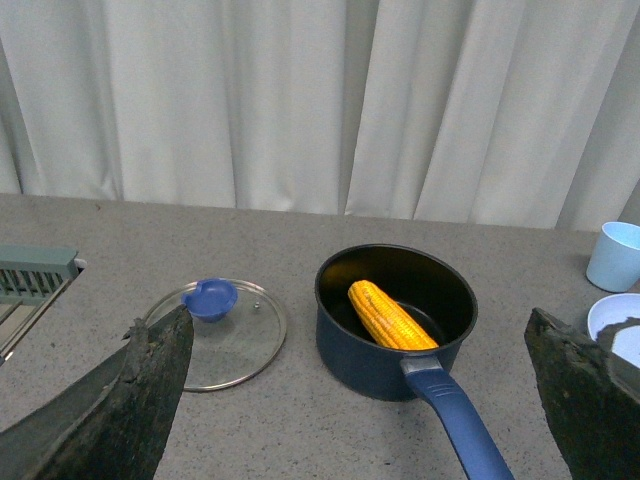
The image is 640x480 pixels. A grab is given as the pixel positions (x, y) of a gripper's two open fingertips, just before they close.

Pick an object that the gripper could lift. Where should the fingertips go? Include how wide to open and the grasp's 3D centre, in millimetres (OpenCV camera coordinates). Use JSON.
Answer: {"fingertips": [[177, 318], [247, 307]], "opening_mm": 79, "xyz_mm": [-123, 76, 460]}

